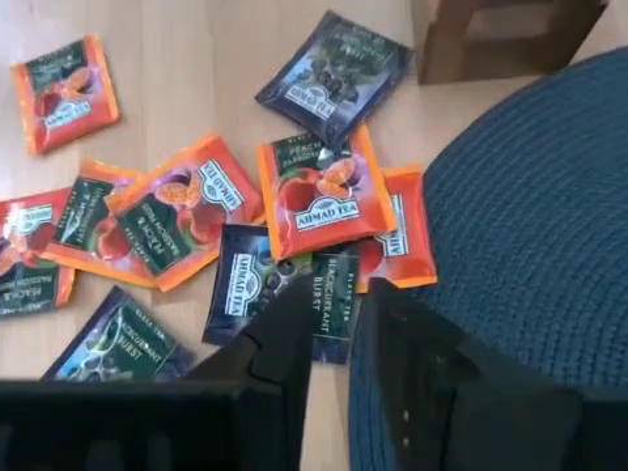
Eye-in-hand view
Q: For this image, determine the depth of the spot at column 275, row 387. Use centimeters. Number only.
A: 6.0
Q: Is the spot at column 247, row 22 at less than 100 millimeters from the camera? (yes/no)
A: no
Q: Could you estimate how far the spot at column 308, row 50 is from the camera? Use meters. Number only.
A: 0.260
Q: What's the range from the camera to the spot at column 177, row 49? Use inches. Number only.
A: 11.1
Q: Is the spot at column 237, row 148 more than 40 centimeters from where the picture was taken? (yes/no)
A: no
